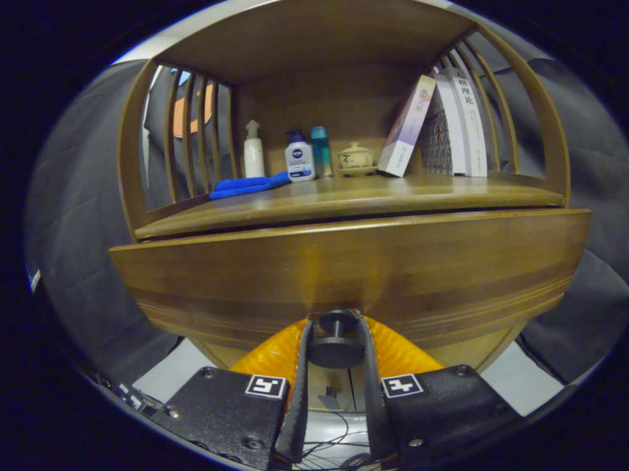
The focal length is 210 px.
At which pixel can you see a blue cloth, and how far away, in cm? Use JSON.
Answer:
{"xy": [248, 184], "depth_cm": 37.5}

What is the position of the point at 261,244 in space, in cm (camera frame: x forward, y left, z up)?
(14.4, 3.7, -0.7)

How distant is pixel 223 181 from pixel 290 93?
1.006ft

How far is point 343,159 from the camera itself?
0.394 meters

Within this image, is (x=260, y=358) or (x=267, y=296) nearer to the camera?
(x=260, y=358)

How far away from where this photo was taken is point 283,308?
0.164 m

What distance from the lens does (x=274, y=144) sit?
1.559ft

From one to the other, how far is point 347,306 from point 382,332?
3.9cm

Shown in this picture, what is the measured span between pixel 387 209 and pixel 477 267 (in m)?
0.089

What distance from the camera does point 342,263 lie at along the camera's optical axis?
140 millimetres

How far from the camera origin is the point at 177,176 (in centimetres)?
29.1

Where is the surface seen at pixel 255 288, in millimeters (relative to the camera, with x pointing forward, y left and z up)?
(160, 48, -48)

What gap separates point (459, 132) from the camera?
248 mm

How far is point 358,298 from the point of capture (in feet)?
0.485

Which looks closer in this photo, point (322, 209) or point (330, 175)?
point (322, 209)

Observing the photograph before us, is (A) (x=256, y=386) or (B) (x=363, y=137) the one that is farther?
(B) (x=363, y=137)

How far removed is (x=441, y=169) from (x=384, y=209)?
286mm

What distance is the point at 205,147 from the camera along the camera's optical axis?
359mm
